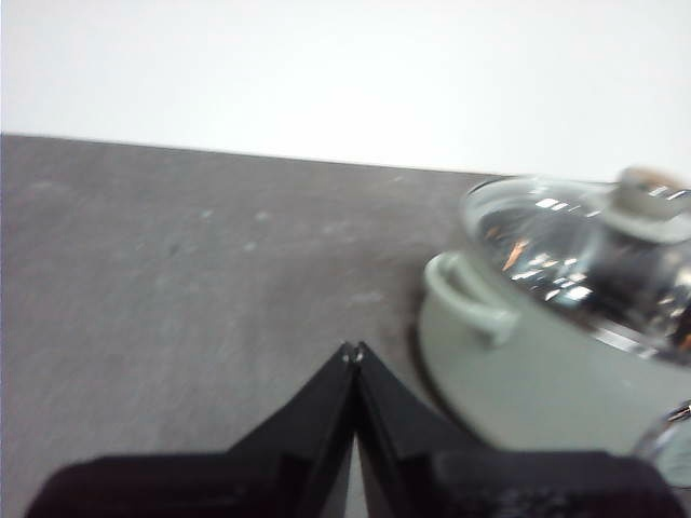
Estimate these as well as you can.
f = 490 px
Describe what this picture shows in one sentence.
A pale green pot with a clear lid sits on a dark grey surface in front of a white background, with a dark gripper in the foreground.
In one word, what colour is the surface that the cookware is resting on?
Grey
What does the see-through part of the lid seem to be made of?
It seems to be made of glass.
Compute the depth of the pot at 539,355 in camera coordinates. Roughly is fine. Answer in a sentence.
It's roughly 29 cm from the lens.
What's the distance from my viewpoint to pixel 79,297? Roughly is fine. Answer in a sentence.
I'd estimate 42 cm.
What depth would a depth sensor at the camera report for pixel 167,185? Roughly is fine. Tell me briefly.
Roughly 63 cm.
